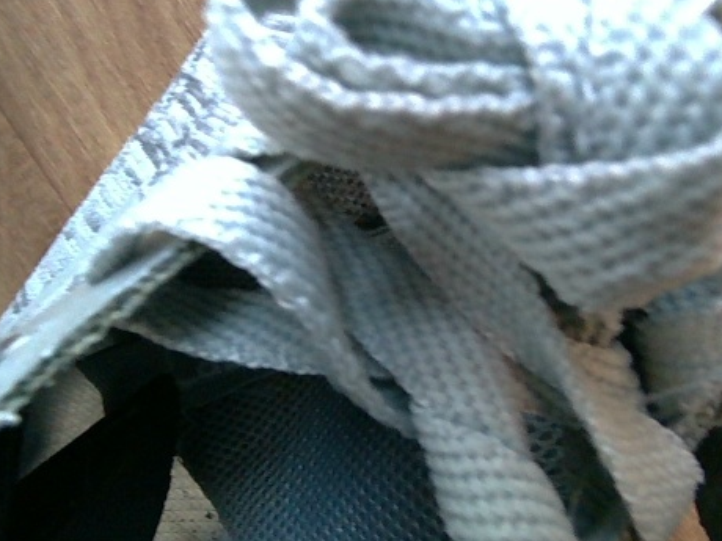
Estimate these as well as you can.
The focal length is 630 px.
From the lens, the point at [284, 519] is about 9.7 cm away.
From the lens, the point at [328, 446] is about 9.3 cm away.
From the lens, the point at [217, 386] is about 10.2 cm away.
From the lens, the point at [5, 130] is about 14.8 cm away.
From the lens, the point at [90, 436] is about 8.1 cm away.
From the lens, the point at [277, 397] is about 10.0 cm away.
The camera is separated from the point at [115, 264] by 5.1 cm.
